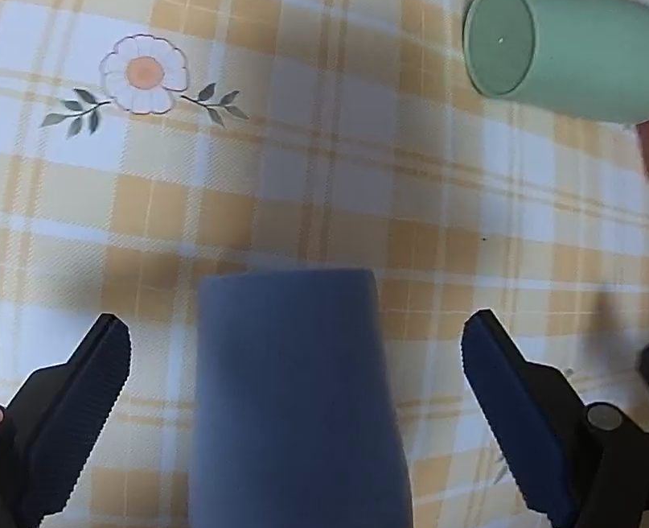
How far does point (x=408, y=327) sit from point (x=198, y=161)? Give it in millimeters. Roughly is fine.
approx. 107 millimeters
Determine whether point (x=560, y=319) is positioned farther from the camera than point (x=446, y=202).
yes
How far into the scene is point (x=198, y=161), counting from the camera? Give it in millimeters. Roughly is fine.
approx. 165 millimeters
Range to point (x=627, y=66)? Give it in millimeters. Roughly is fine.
approx. 188 millimeters
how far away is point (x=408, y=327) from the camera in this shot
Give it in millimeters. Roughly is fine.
approx. 203 millimeters
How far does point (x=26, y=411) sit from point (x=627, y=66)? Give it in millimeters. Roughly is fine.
approx. 253 millimeters
